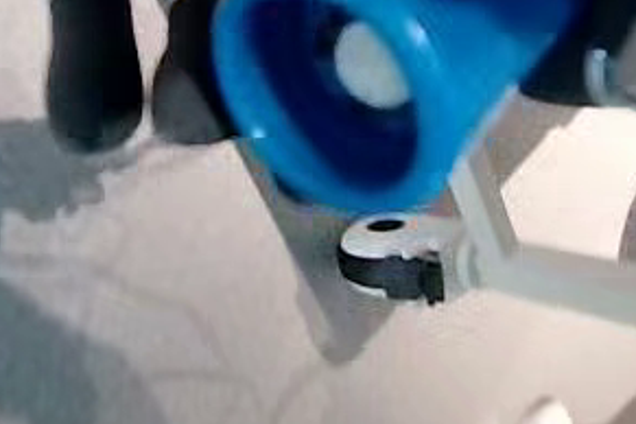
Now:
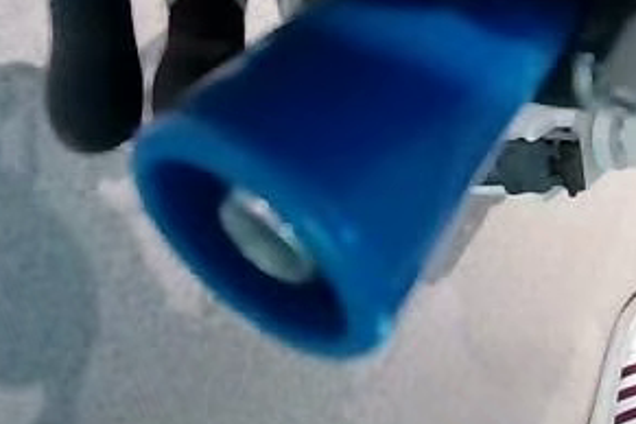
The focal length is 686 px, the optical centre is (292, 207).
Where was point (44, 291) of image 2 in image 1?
[21, 332]
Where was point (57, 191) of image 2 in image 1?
[43, 259]
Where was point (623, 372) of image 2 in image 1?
out of view
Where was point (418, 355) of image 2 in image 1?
out of view
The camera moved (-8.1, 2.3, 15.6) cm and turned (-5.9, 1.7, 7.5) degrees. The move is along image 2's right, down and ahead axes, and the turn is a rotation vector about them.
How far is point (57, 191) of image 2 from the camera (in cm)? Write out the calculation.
Same point in image 1: (43, 259)
Lens distortion: small
With the camera's turn undone = (43, 259) rotated by (5.9, -1.7, -7.5) degrees = (25, 222)
Disparity in x = 25 - 57 = -32 px
Pixels from centre = 25 - 292 = -267 px
Depth = (focal length * move right - pixels from centre * move ahead) / disparity = (686 * (-8.1) - (-267) * 15.6) / (-32) = (-5556.6 - (-4165.2)) / (-32) = -1391.4 / (-32) = 43.5 cm
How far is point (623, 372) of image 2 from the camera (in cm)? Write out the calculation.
Same point in image 1: out of view, so can't triangulate
Depth by eye ≈ 81.1 cm
